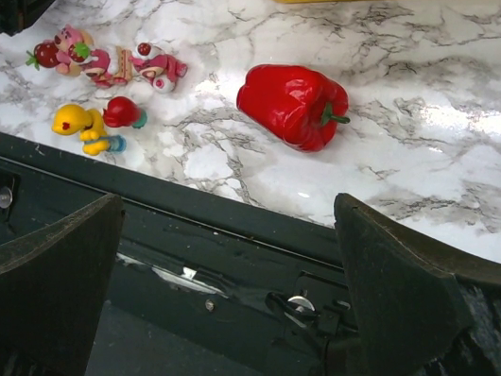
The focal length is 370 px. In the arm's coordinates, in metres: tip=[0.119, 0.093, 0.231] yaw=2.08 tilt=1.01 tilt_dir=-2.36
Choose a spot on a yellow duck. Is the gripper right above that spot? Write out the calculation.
Yellow duck: pixel (72, 119)
Going straight down, the gripper lands at: (328, 189)
Offset right in the image ≈ -0.274 m
Offset up in the image ≈ 0.082 m
Image right, in the arm's axes = (cos(yaw), sin(yaw)) = (cos(2.08), sin(2.08)) = (-0.487, 0.873)
Image up, in the arm's axes = (-sin(yaw), cos(yaw)) = (-0.873, -0.487)
Move = offset right × image right + offset up × image up = -0.274 × (-0.487, 0.873) + 0.082 × (-0.873, -0.487) = (0.062, -0.279) m
Target = tip + move = (0.119, 0.093) + (0.062, -0.279) = (0.181, -0.186) m
Distance to move = √(0.062² + (-0.279)²) = 0.286 m
Lined up (within 0.02 m)? 0.286 ≥ 0.02, so no
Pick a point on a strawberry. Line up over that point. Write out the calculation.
Strawberry: pixel (44, 51)
Going straight down, the gripper lands at: (328, 189)
Offset right in the image ≈ -0.319 m
Offset up in the image ≈ 0.168 m
Image right, in the arm's axes = (cos(yaw), sin(yaw)) = (cos(2.08), sin(2.08)) = (-0.487, 0.873)
Image up, in the arm's axes = (-sin(yaw), cos(yaw)) = (-0.873, -0.487)
Move = offset right × image right + offset up × image up = -0.319 × (-0.487, 0.873) + 0.168 × (-0.873, -0.487) = (0.009, -0.360) m
Target = tip + move = (0.119, 0.093) + (0.009, -0.360) = (0.128, -0.267) m
Distance to move = √(0.009² + (-0.360)²) = 0.360 m
Lined up already (within 0.02 m)? 0.360 ≥ 0.02, so no
